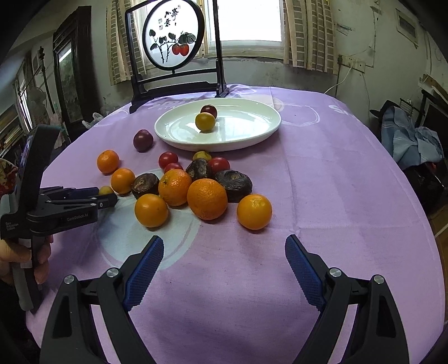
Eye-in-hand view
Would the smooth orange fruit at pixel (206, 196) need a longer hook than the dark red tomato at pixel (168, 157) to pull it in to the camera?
No

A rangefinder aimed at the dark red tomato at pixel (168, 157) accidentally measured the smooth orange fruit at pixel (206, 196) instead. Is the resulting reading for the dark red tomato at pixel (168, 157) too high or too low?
Too low

